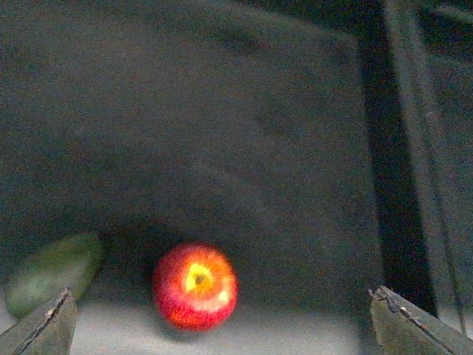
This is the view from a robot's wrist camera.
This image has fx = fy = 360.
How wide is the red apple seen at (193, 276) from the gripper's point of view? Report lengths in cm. Approx. 7.9 cm.
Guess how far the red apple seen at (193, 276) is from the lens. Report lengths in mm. Approx. 328 mm.
